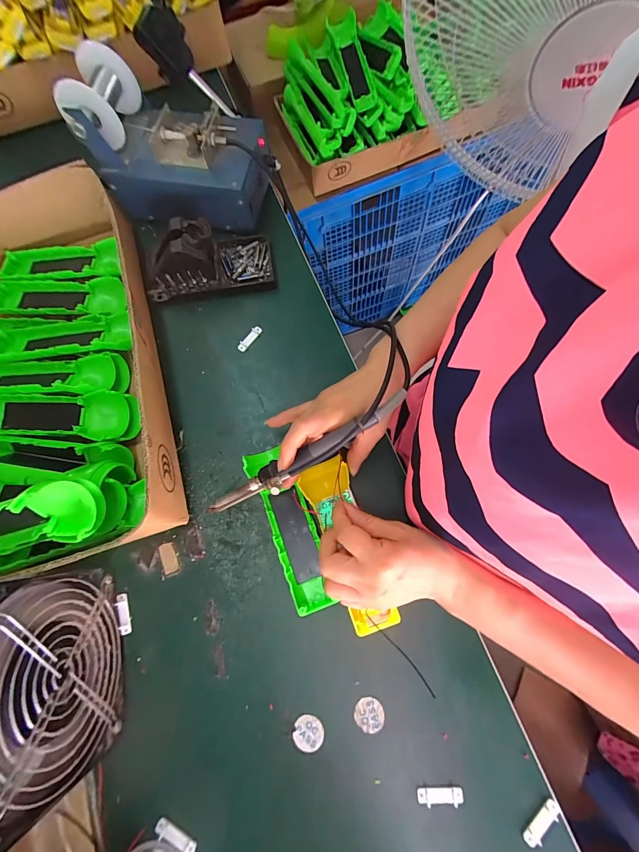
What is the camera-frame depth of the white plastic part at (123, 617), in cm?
33.2
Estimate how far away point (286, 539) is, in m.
0.327
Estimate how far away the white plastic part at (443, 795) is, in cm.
28.4
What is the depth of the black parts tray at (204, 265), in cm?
40.3
